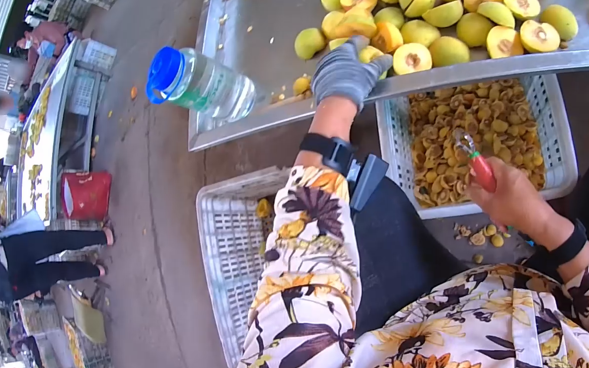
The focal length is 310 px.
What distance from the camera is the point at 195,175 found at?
125.7cm

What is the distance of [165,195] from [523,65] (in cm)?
137.9

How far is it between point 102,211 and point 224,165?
1035mm

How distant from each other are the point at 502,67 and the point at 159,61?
48.5 centimetres

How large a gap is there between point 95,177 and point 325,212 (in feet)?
5.534

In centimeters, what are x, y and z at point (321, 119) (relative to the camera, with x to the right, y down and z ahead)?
(2.8, -7.1, 34.4)

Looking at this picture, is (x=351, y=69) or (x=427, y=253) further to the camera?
(x=427, y=253)

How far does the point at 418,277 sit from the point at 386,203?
12.0 centimetres

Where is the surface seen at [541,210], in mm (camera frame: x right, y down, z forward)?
(257, 29, 253)

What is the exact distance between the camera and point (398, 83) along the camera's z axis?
395 mm

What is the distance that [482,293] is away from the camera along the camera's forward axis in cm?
29.8

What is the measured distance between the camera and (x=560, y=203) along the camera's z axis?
1.352ft

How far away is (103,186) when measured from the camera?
155.3 cm

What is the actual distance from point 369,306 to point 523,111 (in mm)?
564

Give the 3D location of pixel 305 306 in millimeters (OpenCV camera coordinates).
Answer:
(6, 107, 261)

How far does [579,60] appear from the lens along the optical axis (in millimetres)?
253

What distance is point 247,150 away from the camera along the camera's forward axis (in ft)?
3.625

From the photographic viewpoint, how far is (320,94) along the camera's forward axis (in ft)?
1.197

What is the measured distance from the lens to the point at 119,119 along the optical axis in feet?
5.449
